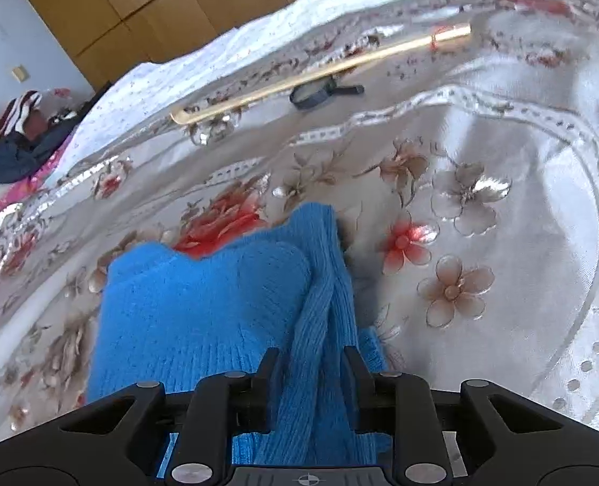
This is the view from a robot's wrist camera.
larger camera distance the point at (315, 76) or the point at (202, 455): the point at (315, 76)
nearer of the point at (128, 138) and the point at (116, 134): the point at (128, 138)
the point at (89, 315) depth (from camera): 0.35 meters
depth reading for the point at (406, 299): 0.21 meters
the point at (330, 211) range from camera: 0.25 meters
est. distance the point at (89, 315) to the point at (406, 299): 0.30 meters
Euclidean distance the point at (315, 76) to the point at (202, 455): 0.49 meters
